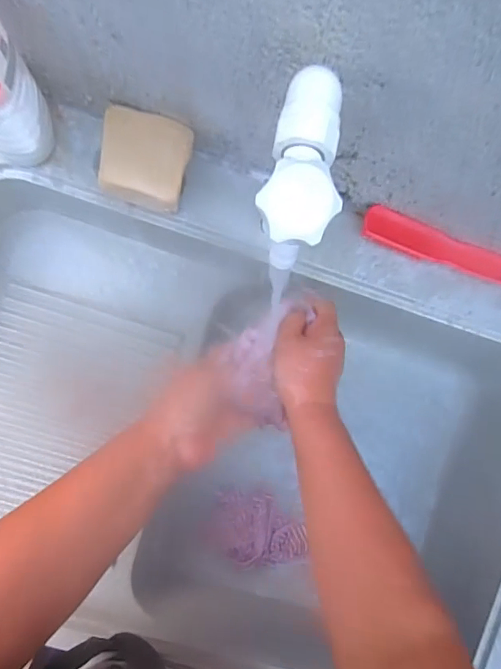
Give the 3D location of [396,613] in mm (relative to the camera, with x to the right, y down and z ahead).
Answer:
(113, 217, 319)

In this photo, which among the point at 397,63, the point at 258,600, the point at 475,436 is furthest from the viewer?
the point at 475,436

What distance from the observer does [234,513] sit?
2.199 feet

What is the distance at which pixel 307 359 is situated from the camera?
0.459 m

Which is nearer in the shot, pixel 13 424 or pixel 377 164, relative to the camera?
pixel 377 164

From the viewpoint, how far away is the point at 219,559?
0.637 m

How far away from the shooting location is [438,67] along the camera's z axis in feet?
1.112

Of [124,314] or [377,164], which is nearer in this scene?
[377,164]

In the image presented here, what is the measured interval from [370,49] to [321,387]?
10.07 inches

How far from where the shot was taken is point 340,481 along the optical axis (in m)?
0.395

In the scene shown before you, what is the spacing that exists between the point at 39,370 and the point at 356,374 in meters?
0.478

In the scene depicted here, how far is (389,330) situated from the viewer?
0.746 meters

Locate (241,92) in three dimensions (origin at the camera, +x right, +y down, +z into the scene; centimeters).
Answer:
(-0.9, -19.3, 42.4)

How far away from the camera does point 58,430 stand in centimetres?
55.2

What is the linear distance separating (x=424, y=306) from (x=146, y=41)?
1.249 feet

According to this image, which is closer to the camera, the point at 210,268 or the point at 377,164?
the point at 377,164

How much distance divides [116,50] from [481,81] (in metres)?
0.285

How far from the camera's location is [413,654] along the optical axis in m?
0.290

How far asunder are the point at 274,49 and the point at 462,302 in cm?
34.2

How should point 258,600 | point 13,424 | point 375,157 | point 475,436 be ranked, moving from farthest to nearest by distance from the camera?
point 475,436
point 258,600
point 13,424
point 375,157

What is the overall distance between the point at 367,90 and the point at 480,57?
0.264 feet

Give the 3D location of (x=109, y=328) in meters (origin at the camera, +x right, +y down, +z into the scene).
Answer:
(-0.183, 0.000, 0.591)

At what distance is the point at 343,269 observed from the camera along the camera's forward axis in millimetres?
544
